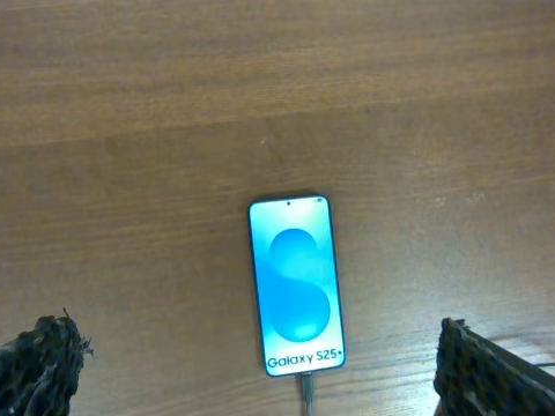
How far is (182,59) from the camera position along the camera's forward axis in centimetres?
34.0

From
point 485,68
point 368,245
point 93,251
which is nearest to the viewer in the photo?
point 93,251

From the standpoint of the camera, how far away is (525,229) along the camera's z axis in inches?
15.25

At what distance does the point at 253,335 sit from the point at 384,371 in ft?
0.430

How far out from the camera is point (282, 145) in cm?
35.2

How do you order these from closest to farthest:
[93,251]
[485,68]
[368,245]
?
[93,251]
[368,245]
[485,68]

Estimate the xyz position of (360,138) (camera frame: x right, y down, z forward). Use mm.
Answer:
(79, -67, 364)

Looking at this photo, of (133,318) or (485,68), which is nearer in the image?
(133,318)

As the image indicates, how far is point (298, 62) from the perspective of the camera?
1.171ft

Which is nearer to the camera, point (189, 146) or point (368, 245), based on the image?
point (189, 146)

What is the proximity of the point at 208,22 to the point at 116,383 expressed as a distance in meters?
0.335

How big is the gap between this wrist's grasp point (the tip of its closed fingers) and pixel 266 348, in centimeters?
25.6

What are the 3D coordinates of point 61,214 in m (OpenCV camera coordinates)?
(-0.188, 0.005, 0.320)

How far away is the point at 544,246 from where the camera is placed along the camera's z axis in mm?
390

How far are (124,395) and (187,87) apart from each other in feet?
0.920

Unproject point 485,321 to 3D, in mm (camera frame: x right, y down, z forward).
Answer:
(207, 114, 377)

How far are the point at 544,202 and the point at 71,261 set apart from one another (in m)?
0.463

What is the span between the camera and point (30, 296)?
0.314m

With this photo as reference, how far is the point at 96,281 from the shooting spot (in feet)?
1.058

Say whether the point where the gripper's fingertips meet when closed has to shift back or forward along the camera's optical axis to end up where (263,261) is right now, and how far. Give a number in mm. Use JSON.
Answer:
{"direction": "forward", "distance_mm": 241}

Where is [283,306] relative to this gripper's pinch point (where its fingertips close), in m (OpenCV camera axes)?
(0.009, 0.055, 0.242)

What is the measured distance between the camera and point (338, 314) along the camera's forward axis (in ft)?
1.130

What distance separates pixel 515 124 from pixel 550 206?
0.093 meters

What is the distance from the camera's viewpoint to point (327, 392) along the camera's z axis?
1.150ft

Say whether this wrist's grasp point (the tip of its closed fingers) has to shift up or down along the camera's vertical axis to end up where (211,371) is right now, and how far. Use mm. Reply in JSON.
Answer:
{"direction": "down", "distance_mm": 113}

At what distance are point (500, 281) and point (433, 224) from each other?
9.2 cm
